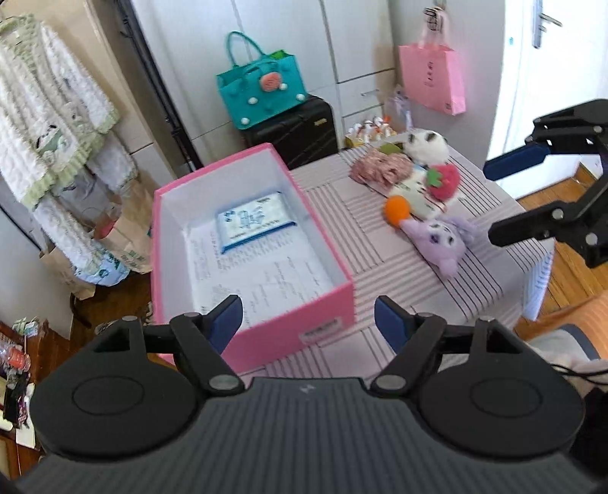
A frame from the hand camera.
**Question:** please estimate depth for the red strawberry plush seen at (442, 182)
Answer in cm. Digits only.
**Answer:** 38.9

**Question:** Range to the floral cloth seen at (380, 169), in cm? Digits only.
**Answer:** 43.2

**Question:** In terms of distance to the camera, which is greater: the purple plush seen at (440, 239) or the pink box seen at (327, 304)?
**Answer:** purple plush

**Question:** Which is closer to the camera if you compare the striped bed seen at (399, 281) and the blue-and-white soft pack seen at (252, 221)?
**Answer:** striped bed

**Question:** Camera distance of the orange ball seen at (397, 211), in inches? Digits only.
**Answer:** 15.8

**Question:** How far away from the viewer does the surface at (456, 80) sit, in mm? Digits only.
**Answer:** 829

